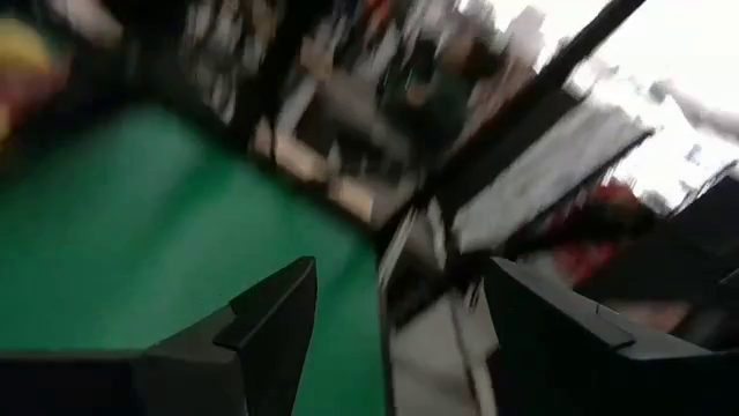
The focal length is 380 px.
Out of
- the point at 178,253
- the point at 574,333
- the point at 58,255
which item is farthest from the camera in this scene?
the point at 178,253

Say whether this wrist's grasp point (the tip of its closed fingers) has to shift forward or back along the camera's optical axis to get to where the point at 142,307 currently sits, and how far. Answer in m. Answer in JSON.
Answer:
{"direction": "forward", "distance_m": 0.281}

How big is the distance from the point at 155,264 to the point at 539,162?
3.06 metres

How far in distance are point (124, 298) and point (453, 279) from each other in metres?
0.70

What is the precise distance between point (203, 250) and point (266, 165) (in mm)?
277

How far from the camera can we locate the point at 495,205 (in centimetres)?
308.9

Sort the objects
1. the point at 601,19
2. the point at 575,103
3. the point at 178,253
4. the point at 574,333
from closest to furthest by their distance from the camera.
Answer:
the point at 574,333 → the point at 178,253 → the point at 601,19 → the point at 575,103

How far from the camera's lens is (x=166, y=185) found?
0.53 metres

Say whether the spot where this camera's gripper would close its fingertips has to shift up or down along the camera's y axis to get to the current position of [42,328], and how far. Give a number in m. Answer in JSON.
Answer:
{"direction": "down", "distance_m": 0.082}

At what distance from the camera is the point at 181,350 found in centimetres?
5.8

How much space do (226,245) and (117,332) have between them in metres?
0.19

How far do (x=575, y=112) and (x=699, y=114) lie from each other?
37.01 inches

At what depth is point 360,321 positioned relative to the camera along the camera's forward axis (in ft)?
2.02

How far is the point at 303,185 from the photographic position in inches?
30.08

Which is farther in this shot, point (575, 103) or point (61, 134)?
point (575, 103)

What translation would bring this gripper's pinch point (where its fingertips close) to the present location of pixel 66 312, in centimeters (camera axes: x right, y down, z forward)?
(-29.2, 7.4, 23.1)

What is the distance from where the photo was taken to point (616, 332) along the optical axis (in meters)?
0.06

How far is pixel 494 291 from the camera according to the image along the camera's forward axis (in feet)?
0.33

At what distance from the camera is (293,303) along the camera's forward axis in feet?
0.27

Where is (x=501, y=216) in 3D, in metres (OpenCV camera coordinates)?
(1.020, 0.037, 2.936)

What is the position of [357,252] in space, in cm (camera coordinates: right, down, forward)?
(-2.9, 8.1, 75.2)

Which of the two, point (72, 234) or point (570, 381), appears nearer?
point (570, 381)

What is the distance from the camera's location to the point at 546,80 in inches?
24.77

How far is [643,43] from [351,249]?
3488mm

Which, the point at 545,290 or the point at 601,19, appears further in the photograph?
the point at 601,19

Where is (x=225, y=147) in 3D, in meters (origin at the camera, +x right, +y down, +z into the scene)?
(-0.272, -0.120, 0.695)

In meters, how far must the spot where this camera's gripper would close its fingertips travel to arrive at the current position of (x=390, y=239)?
0.68
